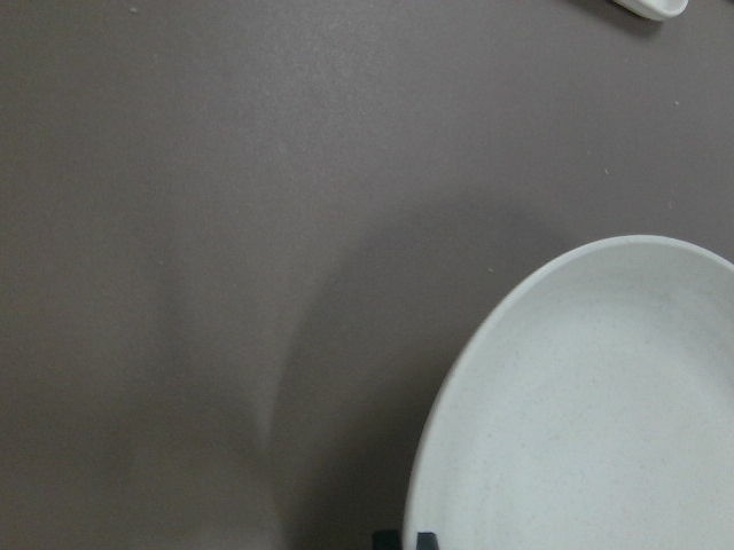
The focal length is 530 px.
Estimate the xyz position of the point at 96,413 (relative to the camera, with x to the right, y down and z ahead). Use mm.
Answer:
(-75, 37, 147)

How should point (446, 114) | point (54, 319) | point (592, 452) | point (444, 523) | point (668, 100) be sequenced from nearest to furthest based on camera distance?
point (54, 319) < point (444, 523) < point (592, 452) < point (446, 114) < point (668, 100)

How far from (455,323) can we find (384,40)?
0.117 m

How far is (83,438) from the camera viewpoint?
145mm

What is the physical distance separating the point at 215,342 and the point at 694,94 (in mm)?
312

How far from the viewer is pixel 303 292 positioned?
181 millimetres

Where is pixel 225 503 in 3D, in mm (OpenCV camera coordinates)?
(-42, 67, 159)

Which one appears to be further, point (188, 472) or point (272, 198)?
point (272, 198)

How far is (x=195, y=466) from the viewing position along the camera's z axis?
0.157 metres

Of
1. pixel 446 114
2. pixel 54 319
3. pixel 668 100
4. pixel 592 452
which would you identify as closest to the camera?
pixel 54 319

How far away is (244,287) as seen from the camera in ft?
0.563

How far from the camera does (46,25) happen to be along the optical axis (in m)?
0.156

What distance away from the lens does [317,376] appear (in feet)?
0.585

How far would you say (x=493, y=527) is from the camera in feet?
0.590

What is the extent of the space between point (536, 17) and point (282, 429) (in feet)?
0.737

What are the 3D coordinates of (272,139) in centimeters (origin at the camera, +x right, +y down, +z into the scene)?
(-3.3, -4.8, 18.4)

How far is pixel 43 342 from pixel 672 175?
30.4 centimetres

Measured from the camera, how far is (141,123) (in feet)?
0.540

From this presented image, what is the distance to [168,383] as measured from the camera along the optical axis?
0.157m

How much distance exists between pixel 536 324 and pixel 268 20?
0.145 metres

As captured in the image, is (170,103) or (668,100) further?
(668,100)

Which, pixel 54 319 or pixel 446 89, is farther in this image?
pixel 446 89

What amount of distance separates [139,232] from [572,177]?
0.635ft
